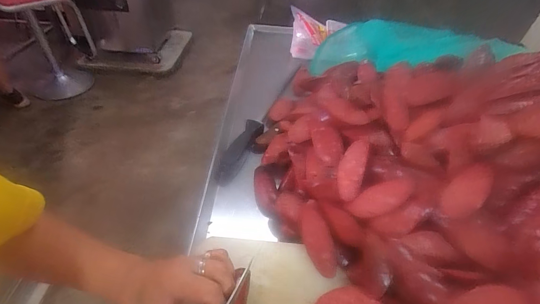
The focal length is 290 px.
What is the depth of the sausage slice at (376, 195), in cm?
36.9
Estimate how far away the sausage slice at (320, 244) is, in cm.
38.2
